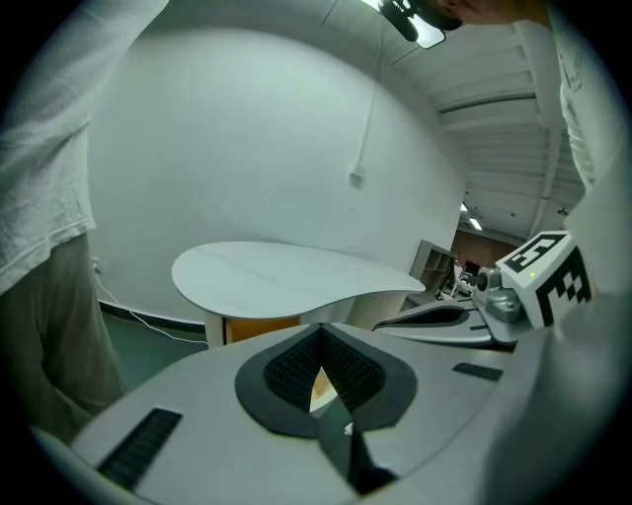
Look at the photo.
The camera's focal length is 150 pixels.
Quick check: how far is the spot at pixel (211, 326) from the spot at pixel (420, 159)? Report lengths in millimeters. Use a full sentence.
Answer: The Euclidean distance from the spot at pixel (211, 326) to the spot at pixel (420, 159) measures 1805 millimeters.
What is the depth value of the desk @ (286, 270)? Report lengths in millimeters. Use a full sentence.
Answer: The camera's distance to the desk @ (286, 270) comes out to 517 millimeters.
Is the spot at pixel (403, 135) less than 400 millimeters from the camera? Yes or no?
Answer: no
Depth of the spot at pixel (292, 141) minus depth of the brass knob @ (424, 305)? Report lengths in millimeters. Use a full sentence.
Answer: I can't tell, because I don't see any brass knob.
